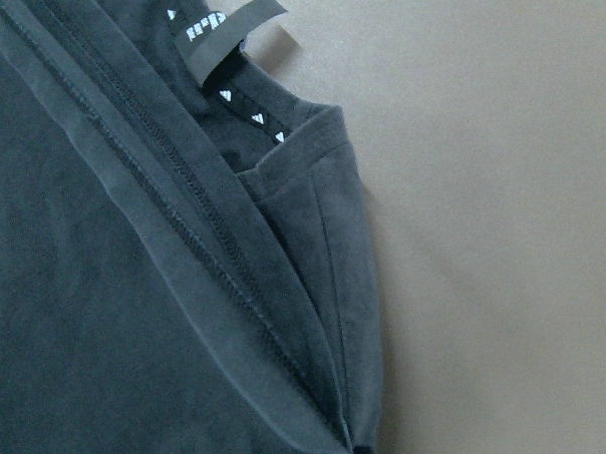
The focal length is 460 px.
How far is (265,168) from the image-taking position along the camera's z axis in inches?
8.18

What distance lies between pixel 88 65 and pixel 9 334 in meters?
0.137

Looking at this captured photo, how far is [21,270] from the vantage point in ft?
0.748

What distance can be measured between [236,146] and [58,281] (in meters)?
0.108

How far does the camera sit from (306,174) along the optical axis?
20.3 cm

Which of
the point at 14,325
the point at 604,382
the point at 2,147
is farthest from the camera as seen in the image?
the point at 2,147

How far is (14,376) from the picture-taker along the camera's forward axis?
217 millimetres

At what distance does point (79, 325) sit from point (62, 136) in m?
0.095

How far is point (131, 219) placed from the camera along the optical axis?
21.3cm

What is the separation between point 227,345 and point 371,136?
0.113 m

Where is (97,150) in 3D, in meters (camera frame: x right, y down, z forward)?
(-0.099, -0.037, 0.224)

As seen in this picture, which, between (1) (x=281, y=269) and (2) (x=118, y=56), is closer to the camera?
(1) (x=281, y=269)

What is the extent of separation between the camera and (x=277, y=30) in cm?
23.3

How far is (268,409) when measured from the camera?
183mm

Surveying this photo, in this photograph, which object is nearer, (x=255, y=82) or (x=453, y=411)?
(x=453, y=411)

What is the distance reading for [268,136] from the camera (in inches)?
8.64

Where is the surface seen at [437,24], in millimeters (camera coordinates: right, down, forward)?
(64, -97, 220)

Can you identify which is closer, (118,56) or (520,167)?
(520,167)

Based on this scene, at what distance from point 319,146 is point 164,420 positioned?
0.447 feet

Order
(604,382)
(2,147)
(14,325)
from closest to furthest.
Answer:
(604,382) < (14,325) < (2,147)

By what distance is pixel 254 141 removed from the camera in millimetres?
220

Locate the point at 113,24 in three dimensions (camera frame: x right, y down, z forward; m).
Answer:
(-0.098, -0.105, 0.240)

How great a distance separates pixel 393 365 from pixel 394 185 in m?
0.079
